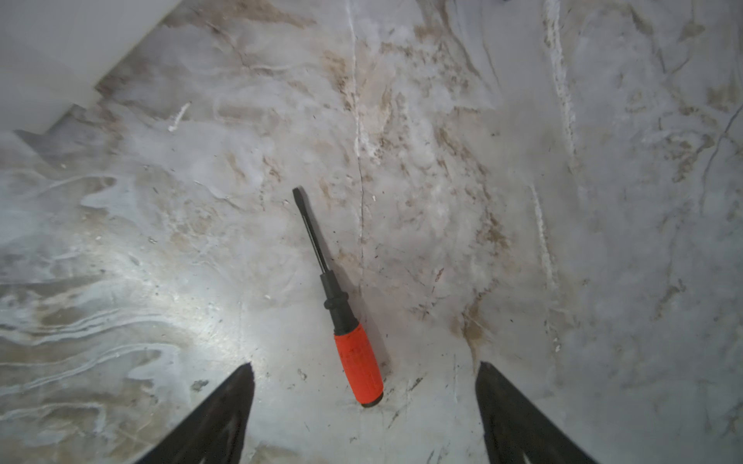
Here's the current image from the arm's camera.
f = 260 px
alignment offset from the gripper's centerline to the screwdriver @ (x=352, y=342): 1 centimeter left, 3 centimeters down
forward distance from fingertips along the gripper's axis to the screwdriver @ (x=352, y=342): 4 centimeters
